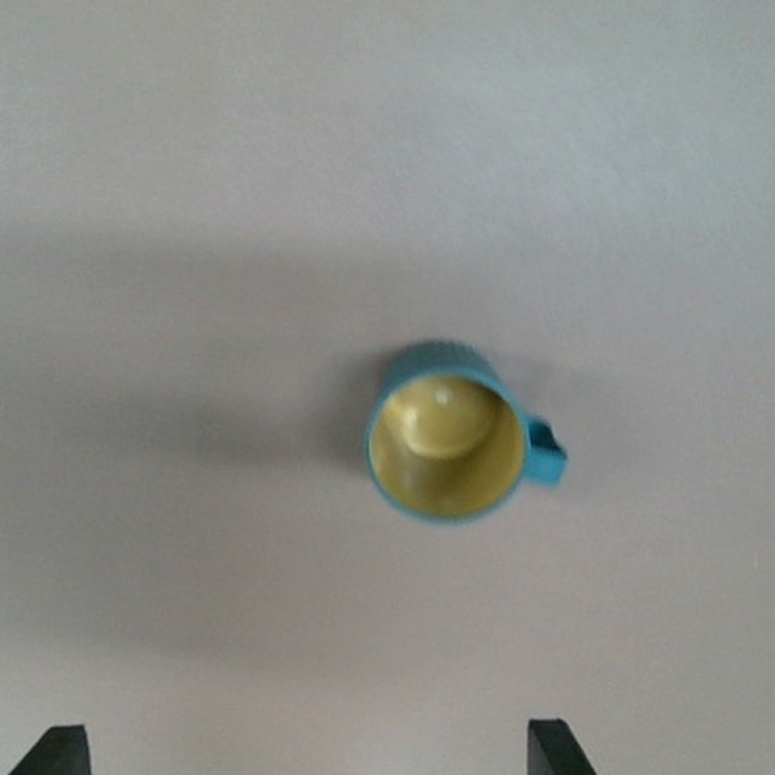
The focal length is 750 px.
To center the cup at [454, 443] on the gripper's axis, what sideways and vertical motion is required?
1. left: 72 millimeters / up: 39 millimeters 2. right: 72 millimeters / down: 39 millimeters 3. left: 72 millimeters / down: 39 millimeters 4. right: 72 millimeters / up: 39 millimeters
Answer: 4
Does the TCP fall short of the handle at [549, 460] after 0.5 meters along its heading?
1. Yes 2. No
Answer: 2
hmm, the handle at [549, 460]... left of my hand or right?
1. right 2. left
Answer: 1
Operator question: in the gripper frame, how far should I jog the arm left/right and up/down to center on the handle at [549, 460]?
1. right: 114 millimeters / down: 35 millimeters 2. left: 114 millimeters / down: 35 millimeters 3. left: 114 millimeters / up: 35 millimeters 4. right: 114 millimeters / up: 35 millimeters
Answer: 4
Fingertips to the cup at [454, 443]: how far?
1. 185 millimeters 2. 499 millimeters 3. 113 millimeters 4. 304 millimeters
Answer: 4
